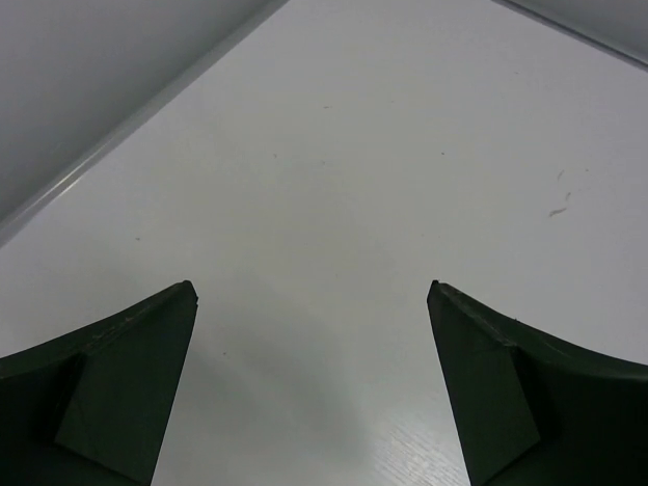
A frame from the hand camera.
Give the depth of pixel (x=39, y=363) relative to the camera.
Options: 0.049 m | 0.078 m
0.078 m
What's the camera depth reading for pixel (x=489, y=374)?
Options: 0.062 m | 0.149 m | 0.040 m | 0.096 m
0.096 m
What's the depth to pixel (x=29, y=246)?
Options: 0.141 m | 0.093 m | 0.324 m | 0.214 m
0.324 m
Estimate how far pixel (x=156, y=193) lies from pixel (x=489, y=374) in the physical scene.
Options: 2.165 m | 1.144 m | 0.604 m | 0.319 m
0.319 m
